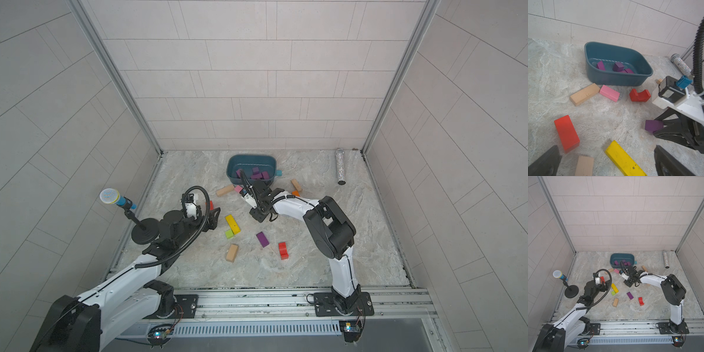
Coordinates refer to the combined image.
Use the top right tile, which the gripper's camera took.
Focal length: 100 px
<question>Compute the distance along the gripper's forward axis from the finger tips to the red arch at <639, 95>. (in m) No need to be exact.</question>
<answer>0.22</answer>
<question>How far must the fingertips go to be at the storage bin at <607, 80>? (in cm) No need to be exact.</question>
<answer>25</answer>
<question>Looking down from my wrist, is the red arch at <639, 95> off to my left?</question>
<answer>no</answer>
